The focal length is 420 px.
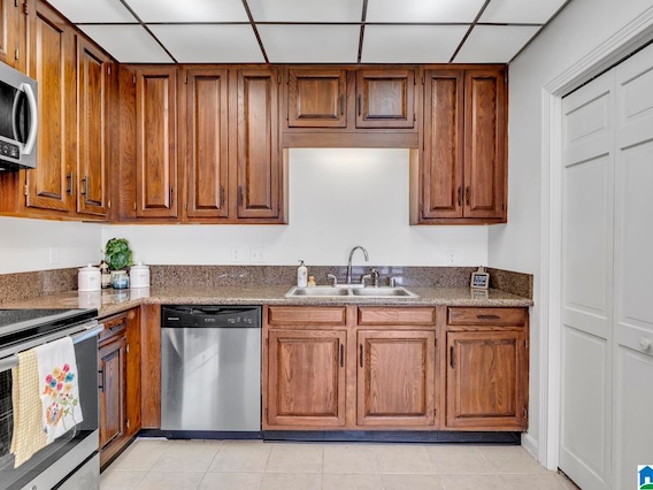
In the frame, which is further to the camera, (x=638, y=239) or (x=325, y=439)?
(x=325, y=439)

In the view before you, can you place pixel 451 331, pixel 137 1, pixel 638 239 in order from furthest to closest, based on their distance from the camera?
pixel 451 331
pixel 137 1
pixel 638 239

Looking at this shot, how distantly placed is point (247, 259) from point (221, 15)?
1.60 m

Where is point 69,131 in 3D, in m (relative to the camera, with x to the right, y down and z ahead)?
(-1.37, -0.60, 2.27)

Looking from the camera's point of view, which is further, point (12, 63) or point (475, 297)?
point (475, 297)

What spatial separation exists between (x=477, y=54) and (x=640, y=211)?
1442mm

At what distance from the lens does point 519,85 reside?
2.59 meters

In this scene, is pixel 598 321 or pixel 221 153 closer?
pixel 598 321

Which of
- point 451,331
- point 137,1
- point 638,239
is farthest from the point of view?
point 451,331

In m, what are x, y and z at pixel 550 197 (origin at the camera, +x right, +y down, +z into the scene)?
(1.20, -0.26, 2.24)

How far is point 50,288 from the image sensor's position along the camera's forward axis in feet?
8.46

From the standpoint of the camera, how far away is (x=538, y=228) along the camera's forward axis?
2.32 meters

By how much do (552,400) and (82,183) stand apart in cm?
287

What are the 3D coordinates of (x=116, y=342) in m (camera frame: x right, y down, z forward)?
(-1.15, 0.53, 2.32)

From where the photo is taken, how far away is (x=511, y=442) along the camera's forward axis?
2531 millimetres

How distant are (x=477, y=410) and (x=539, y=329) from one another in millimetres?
612

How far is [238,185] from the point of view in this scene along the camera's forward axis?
110 inches

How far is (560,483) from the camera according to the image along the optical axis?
213 centimetres

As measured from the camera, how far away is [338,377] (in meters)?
2.50

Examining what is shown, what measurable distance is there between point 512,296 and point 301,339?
1334 millimetres

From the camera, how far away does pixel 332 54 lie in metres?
2.60

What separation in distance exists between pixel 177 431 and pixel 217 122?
1970 mm

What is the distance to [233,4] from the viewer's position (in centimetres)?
206
